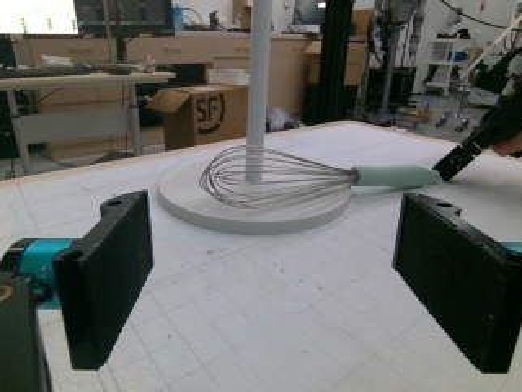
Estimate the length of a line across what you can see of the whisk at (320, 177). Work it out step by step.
Real span ≈ 28.0 cm
Opposite edges: (201, 177), (439, 177)
Apparent span = 439 − 201 = 238 px
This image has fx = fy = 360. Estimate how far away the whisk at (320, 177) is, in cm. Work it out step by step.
Depth = focal length × real span ÷ apparent span = 360 × 28.0 ÷ 238 = 42.4 cm
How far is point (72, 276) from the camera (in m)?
0.068
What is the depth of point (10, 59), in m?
1.587
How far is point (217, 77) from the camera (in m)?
2.137
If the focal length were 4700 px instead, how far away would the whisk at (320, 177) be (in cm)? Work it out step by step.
Depth = focal length × real span ÷ apparent span = 4700 × 28.0 ÷ 238 = 552.9 cm
